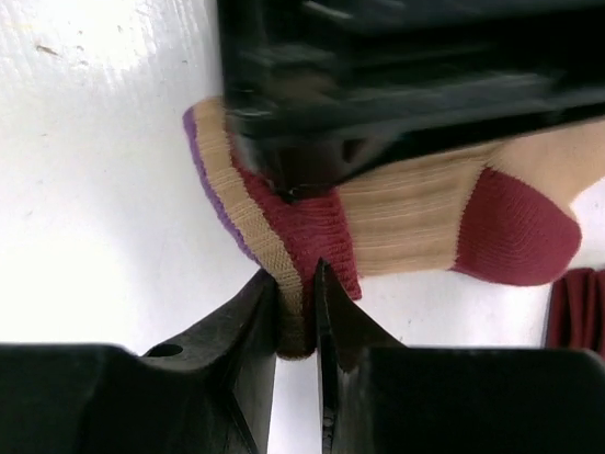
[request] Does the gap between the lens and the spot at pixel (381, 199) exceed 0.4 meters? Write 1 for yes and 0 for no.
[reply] 0
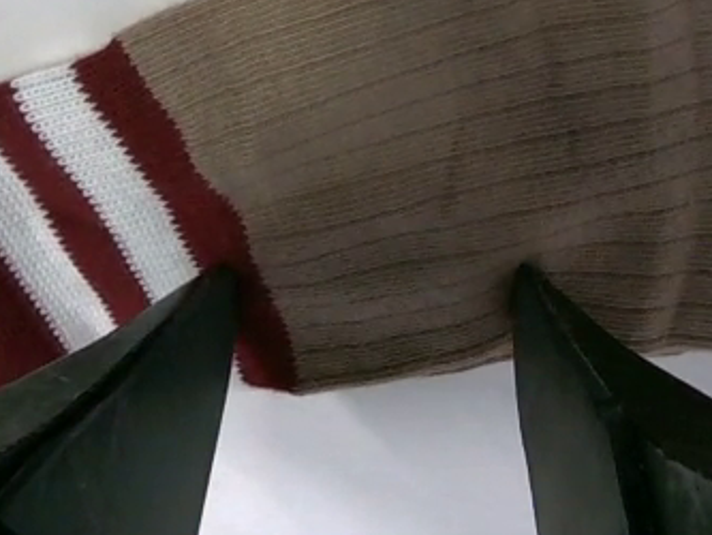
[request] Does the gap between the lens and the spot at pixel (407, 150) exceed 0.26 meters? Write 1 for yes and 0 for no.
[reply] 0
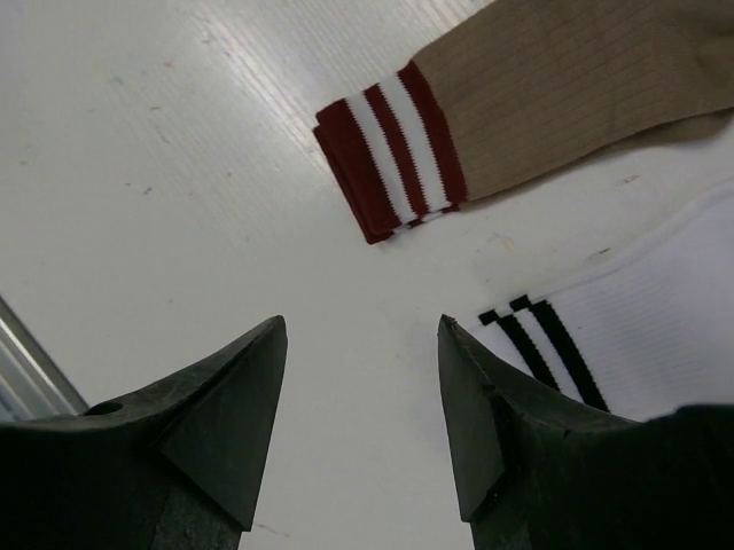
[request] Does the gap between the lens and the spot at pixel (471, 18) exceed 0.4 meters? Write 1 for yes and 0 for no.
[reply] 0
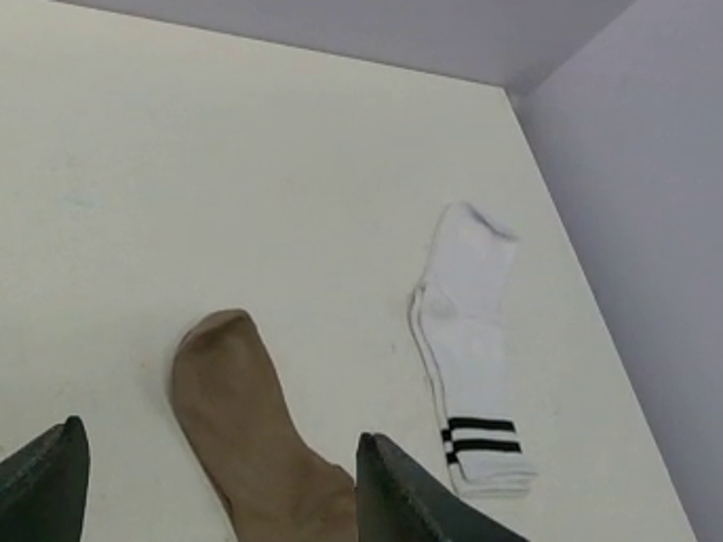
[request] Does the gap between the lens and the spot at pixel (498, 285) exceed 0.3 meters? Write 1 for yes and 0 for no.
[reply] 1
